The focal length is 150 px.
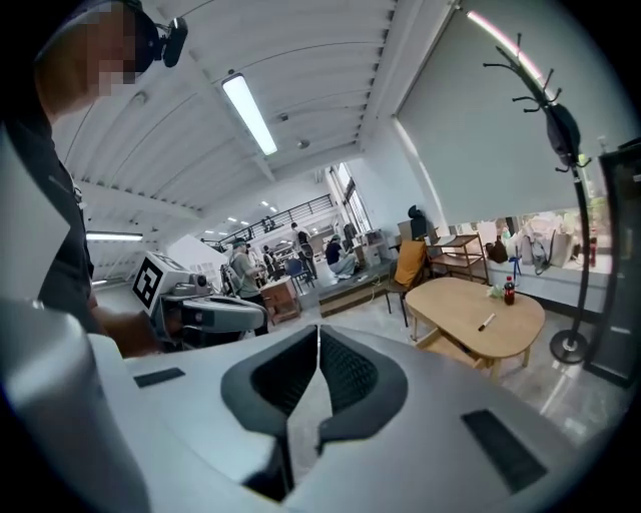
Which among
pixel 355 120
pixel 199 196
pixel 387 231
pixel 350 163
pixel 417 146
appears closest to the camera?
pixel 417 146

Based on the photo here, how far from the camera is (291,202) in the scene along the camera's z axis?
4.234 metres

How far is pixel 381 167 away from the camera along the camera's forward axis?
98.89 inches

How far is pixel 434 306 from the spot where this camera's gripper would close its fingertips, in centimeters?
112.7

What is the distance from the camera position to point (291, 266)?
11.424 feet

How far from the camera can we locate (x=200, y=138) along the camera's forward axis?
1306 millimetres

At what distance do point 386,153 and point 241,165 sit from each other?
8.078 ft

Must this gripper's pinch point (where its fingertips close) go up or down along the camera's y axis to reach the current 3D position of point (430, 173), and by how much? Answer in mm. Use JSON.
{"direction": "up", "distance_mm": 1161}

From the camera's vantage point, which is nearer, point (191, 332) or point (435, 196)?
point (191, 332)

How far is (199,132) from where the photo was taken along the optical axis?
122.0cm

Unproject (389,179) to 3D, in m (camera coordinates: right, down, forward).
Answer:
(1.222, -1.320, 2.447)

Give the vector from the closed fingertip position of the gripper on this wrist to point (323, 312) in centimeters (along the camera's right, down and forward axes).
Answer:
(3.3, 92.3, 228.8)

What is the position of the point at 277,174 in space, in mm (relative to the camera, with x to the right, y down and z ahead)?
(-874, -1572, 2787)

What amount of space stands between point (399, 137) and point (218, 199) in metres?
3.564

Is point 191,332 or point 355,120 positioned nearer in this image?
point 191,332

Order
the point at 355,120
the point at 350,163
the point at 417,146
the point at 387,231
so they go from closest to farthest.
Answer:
1. the point at 417,146
2. the point at 355,120
3. the point at 387,231
4. the point at 350,163

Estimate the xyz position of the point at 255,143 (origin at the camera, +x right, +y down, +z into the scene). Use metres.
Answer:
(-0.937, -1.562, 1.790)

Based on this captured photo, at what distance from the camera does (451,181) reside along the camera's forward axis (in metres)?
1.420

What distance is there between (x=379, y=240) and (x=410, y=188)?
4.712 feet

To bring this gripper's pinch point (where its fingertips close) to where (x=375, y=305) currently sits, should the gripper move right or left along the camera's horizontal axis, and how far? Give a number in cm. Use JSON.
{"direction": "right", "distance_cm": 81.0}

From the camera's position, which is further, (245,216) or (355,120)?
(245,216)

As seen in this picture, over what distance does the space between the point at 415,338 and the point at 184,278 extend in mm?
1636

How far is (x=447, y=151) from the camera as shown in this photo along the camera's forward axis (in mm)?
1265

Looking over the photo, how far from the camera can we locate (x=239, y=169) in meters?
2.290

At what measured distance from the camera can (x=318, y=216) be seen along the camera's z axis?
13.849 feet

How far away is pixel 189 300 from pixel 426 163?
2.600m

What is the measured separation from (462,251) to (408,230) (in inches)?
42.82
